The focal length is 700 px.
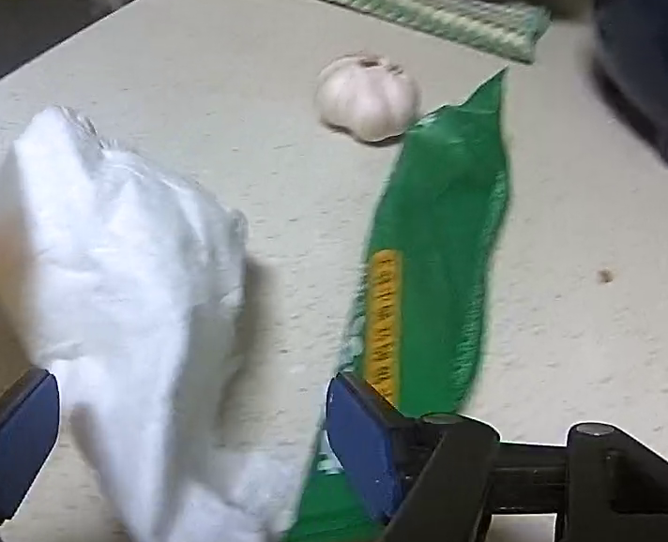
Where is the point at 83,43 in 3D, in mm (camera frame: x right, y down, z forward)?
(-148, -138, 388)

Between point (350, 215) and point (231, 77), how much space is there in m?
0.13

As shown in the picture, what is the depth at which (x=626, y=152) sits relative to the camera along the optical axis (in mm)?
383

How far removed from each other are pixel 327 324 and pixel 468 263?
0.07m

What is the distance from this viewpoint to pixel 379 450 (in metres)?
0.10

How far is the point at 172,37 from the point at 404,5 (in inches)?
6.44

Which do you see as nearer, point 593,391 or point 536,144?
point 593,391

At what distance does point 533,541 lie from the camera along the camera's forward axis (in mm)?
198

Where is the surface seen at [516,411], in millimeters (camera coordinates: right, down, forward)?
(65, 49, 237)

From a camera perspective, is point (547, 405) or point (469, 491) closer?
point (469, 491)

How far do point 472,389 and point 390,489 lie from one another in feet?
0.49

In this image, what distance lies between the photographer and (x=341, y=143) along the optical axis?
1.121 ft

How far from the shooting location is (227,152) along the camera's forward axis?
323 mm

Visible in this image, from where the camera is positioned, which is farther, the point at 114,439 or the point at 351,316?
the point at 351,316

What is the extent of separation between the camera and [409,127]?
0.34 meters

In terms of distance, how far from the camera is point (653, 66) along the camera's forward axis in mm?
352

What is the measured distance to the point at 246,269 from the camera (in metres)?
0.27
